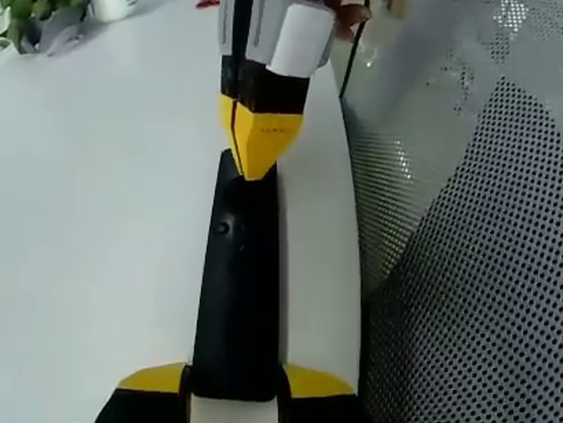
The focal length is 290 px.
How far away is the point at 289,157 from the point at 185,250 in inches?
3.95

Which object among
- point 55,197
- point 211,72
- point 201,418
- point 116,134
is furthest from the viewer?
point 211,72

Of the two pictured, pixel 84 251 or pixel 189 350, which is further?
pixel 84 251

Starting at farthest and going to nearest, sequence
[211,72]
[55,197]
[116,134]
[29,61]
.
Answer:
[29,61]
[211,72]
[116,134]
[55,197]

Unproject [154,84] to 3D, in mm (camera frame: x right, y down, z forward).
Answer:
(-131, -138, 269)

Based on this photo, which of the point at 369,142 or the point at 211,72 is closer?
the point at 369,142

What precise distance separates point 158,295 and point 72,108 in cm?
24.8

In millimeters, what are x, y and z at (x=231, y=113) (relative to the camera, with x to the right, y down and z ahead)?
(-25, -51, 144)

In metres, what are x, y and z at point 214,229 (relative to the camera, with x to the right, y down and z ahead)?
(-0.037, 0.010, 0.158)

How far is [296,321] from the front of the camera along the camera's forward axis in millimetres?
139

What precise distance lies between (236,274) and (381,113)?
170 mm

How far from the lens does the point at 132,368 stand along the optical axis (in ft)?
0.374

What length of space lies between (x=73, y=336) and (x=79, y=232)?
0.071 metres

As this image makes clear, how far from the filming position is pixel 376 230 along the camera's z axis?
7.30 inches

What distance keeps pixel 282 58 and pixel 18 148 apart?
0.938 ft

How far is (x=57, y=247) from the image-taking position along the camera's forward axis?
0.146m

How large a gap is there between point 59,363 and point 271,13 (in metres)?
0.191

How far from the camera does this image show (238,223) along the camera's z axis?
6.17 inches

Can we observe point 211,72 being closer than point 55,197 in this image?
No

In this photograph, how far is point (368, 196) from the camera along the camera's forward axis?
203 mm

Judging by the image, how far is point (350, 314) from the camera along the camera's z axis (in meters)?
0.143

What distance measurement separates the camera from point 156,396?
2.88 inches

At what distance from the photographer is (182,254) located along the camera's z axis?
15.6 cm
